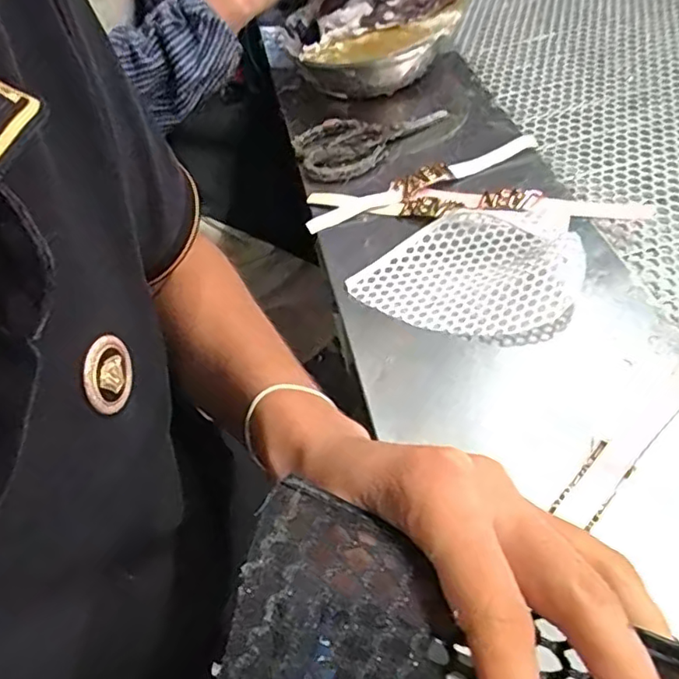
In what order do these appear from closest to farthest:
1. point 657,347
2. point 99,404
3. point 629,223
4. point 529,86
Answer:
point 99,404 → point 657,347 → point 629,223 → point 529,86

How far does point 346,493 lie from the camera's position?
0.617ft

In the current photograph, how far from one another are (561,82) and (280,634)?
2.544 feet

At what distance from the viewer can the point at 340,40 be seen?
0.73m

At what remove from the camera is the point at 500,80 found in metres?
0.78

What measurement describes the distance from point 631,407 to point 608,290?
127mm

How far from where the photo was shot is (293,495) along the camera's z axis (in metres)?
0.18

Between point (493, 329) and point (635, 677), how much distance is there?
0.35 meters

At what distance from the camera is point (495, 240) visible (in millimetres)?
530

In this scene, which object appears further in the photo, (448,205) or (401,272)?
(448,205)

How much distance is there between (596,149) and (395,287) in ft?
1.04

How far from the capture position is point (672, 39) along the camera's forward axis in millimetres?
809

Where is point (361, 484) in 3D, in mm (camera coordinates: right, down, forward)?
(7, 47, 185)

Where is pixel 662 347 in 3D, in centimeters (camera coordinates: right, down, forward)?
(24.4, 0.6, 43.2)

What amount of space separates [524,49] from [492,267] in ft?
1.53

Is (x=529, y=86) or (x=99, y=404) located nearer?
(x=99, y=404)

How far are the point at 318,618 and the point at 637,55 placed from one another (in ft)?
2.81

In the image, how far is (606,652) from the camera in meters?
0.14

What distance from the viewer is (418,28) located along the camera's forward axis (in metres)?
0.70

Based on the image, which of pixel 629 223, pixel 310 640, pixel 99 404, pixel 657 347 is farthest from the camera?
pixel 629 223

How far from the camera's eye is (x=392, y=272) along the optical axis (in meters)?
0.54

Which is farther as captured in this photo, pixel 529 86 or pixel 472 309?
pixel 529 86

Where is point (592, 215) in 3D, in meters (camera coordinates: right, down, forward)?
(0.237, -0.115, 0.547)
